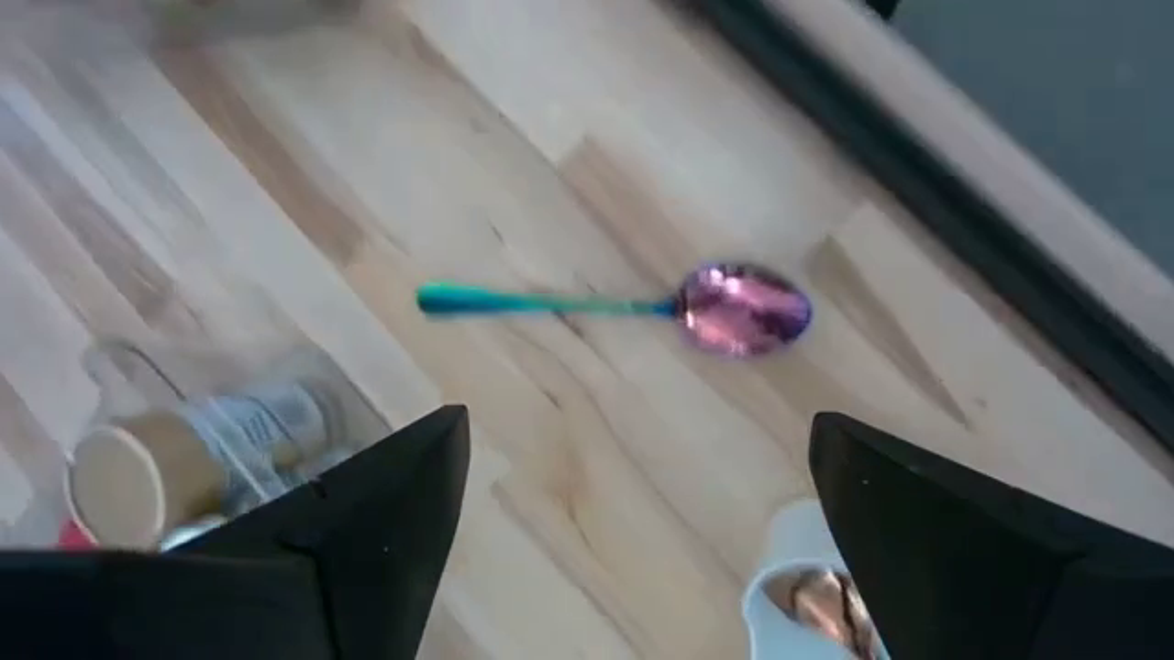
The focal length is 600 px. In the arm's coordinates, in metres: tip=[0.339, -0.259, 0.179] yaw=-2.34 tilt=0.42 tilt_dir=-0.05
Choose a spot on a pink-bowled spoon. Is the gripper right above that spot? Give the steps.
Pink-bowled spoon: pixel (745, 307)
Where the gripper would land: (719, 355)
Error right in the image ≈ 0.012 m
Error up in the image ≈ 0.023 m
Image right, in the arm's axes = (cos(yaw), sin(yaw)) = (cos(-2.34), sin(-2.34)) = (-0.696, -0.718)
Image up, in the arm's axes = (-sin(yaw), cos(yaw)) = (0.718, -0.696)
Move = error right * image right + error up * image up = 0.012 * (-0.696, -0.718) + 0.023 * (0.718, -0.696) = (0.008, -0.025) m
Target = tip + move = (0.339, -0.259) + (0.008, -0.025) = (0.347, -0.284) m
Length of the move = sqrt(0.008^2 + (-0.025)^2) = 0.026 m
Lined up (within 0.02 m)? 0.026 >= 0.02, so no
